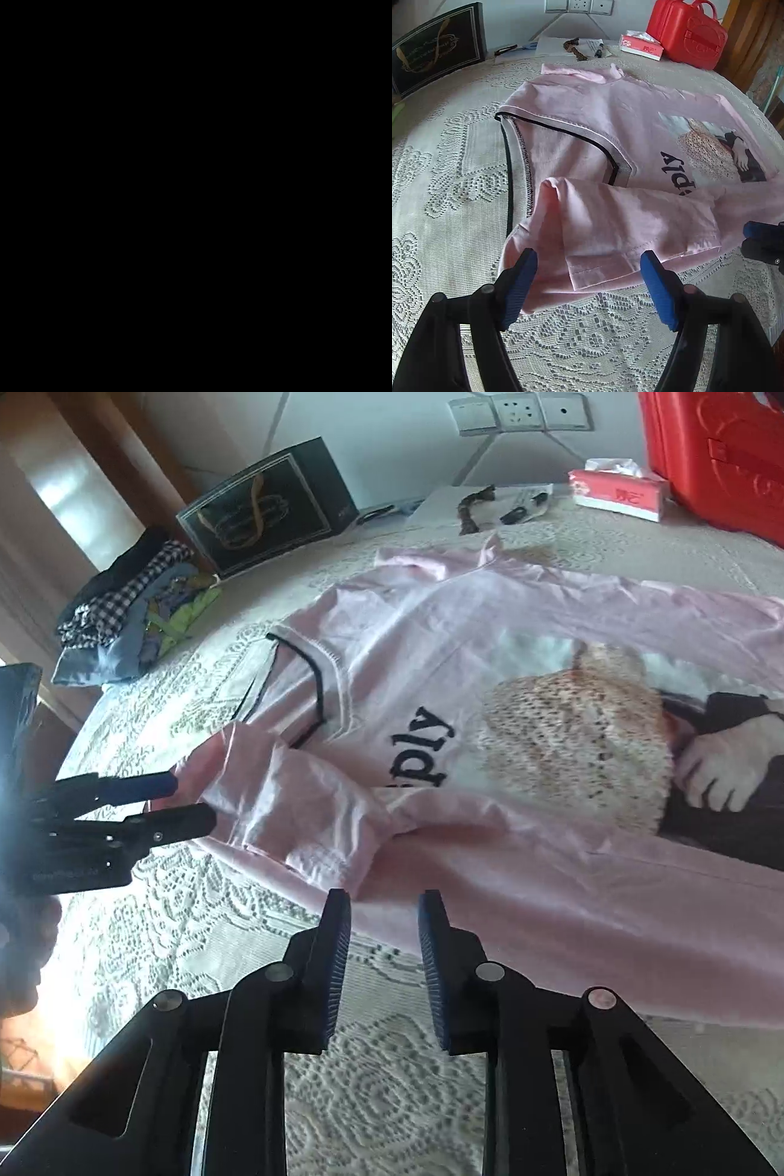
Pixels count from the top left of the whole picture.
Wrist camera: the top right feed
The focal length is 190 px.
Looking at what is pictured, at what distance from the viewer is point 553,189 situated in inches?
5.26

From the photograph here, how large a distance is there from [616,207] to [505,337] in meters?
0.134

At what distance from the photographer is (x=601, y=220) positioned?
0.129 meters

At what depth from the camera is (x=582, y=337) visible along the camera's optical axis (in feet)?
0.357

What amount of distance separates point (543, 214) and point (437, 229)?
0.115 metres

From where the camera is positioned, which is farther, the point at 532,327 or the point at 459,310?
the point at 532,327

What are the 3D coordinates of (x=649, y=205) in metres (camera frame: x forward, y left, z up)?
(0.134, -0.046, -0.007)

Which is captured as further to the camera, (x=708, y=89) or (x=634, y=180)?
(x=708, y=89)

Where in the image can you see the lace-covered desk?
(436,211)

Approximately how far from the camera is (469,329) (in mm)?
96

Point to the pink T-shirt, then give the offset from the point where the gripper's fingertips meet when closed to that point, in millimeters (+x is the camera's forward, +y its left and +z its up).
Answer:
(627, 144), offset (68, -44, 97)

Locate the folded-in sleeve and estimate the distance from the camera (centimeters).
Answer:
[629,223], 13.1 centimeters

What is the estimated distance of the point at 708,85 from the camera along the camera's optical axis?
1.287 feet

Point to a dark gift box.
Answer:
(436,51)

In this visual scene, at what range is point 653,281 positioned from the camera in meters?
0.085

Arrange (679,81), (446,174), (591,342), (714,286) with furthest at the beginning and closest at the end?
1. (679,81)
2. (446,174)
3. (714,286)
4. (591,342)

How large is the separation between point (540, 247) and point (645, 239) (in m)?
0.073

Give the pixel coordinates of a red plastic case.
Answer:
[687,33]

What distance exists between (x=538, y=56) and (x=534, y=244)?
0.412 m

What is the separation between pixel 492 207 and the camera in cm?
14.9

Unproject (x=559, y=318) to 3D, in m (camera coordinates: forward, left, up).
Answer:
(0.115, 0.021, -0.091)

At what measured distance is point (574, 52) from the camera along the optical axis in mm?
329

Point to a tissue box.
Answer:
[642,47]
